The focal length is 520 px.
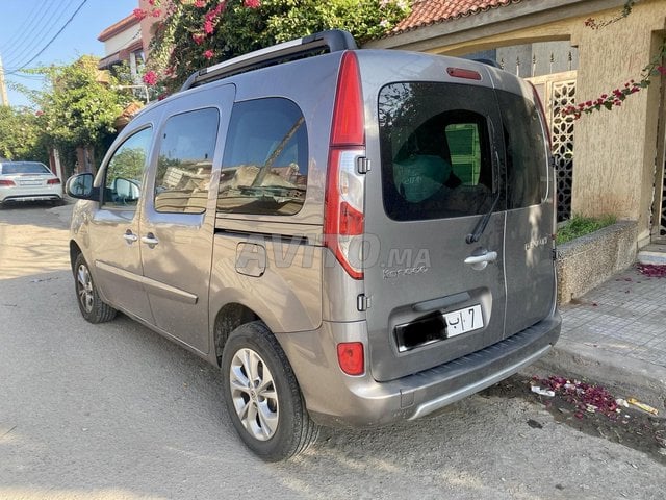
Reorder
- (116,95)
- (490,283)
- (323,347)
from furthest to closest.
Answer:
(116,95) > (490,283) > (323,347)

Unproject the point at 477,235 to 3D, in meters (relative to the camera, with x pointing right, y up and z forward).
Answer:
(0.71, 0.07, 2.55)

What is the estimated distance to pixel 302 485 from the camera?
100 inches

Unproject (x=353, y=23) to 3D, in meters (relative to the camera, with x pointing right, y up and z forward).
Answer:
(0.31, 3.48, 7.98)

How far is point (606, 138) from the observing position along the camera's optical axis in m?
5.87

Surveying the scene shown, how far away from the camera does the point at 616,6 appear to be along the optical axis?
5469 millimetres

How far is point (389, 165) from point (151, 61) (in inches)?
381

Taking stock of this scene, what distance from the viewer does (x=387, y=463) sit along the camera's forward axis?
2.71m

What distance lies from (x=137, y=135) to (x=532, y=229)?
2907 mm

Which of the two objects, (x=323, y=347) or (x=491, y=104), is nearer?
(x=323, y=347)

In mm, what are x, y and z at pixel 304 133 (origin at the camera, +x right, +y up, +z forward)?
(-130, 527, 2355)

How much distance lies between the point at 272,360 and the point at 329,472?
67 cm

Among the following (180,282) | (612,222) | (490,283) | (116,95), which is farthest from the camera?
(116,95)

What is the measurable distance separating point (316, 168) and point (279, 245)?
41 centimetres

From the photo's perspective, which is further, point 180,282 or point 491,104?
point 180,282

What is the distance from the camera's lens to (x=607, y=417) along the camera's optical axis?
3.15m

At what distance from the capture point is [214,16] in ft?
27.3

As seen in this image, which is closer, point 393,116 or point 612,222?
point 393,116

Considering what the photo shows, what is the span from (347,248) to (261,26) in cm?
714

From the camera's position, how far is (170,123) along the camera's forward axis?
138 inches

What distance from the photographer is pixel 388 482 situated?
2547 mm

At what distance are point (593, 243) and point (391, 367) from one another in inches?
140

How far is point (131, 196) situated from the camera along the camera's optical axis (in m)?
3.81
